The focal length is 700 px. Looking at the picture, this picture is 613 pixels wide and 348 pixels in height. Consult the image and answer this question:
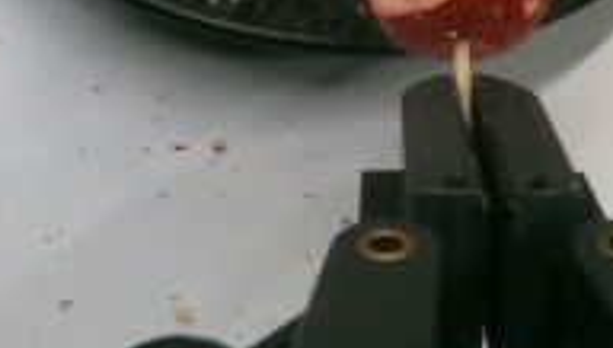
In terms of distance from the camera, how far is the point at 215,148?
16.2cm

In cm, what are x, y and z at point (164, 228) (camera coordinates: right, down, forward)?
(-2.9, 1.1, 15.3)

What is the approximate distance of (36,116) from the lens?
0.539 ft

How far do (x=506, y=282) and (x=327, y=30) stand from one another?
3.57 inches

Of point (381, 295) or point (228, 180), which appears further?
point (228, 180)

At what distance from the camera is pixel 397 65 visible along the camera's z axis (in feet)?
0.579

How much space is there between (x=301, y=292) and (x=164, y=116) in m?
0.053

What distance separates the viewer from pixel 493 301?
80 mm

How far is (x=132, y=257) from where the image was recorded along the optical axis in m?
0.150

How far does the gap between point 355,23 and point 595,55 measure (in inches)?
2.90

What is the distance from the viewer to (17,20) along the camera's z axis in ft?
0.581

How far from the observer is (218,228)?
0.503 feet

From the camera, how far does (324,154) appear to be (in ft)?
0.536

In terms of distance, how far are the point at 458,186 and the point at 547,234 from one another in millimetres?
11

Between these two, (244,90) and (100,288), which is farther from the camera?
(244,90)

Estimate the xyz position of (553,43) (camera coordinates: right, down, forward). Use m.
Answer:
(0.069, -0.036, 0.183)

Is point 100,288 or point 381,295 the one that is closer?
point 381,295
